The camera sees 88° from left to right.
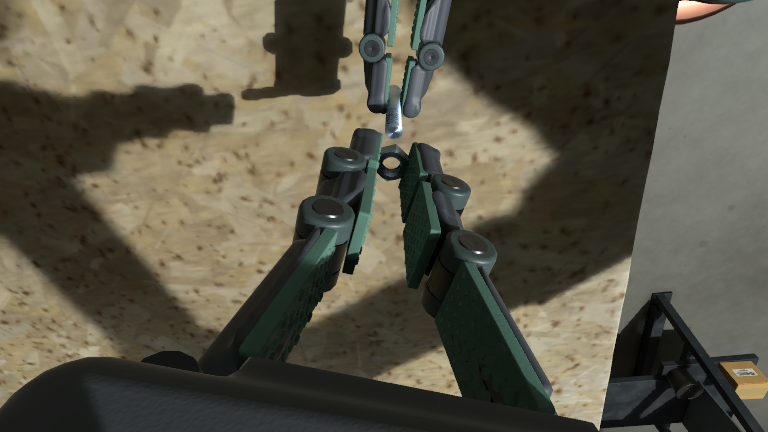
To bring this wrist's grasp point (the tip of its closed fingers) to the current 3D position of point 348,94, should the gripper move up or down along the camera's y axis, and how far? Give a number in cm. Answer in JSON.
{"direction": "up", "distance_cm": 9.0}

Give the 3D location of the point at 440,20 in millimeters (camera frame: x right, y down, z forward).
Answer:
(33, -114, 231)

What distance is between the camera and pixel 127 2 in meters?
0.313

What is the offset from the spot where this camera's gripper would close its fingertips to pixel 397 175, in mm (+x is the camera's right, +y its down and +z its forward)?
(3, -3, 13)

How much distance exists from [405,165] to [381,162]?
1.1cm

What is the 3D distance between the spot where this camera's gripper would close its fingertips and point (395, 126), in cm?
5.1

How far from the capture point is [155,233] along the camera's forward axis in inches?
16.79

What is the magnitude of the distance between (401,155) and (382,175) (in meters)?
0.013

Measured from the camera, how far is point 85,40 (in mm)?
328

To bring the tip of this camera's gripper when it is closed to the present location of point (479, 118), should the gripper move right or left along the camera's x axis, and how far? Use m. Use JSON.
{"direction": "right", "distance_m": 0.082}

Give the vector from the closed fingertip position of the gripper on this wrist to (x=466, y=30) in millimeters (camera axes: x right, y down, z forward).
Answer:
(63, -133, 149)

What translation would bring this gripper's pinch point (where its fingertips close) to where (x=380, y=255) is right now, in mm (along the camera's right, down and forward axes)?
(-7, 59, 266)

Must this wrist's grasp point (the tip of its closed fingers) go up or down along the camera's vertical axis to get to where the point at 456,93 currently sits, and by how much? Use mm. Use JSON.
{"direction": "up", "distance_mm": 90}

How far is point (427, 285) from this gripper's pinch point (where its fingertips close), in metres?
0.059

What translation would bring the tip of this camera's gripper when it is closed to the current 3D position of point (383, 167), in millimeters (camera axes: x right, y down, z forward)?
(-3, -7, 16)

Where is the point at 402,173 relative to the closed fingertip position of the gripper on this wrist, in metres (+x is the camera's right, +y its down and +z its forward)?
(0.006, -0.004, 0.012)

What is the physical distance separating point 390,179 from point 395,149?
0.015 meters

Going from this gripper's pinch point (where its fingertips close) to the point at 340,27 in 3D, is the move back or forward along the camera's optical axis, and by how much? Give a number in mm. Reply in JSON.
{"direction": "forward", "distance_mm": 150}

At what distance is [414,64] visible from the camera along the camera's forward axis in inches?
9.37

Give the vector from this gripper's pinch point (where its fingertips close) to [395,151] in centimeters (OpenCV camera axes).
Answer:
(0.2, -1.3, 0.7)
